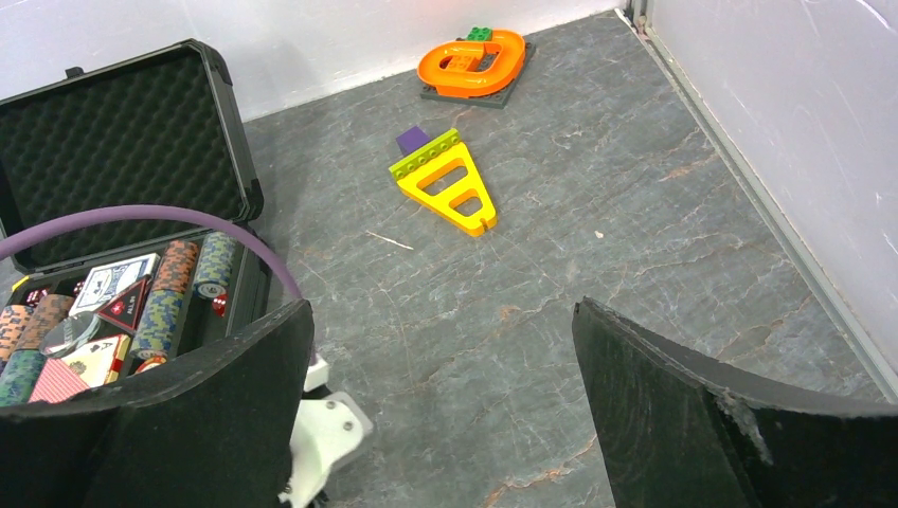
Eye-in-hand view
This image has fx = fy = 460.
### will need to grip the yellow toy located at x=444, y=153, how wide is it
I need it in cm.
7.3 centimetres

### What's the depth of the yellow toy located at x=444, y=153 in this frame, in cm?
56.1 centimetres

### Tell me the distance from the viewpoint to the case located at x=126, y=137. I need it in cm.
54.5 centimetres

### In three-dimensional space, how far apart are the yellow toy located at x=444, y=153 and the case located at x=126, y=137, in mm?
382 millimetres

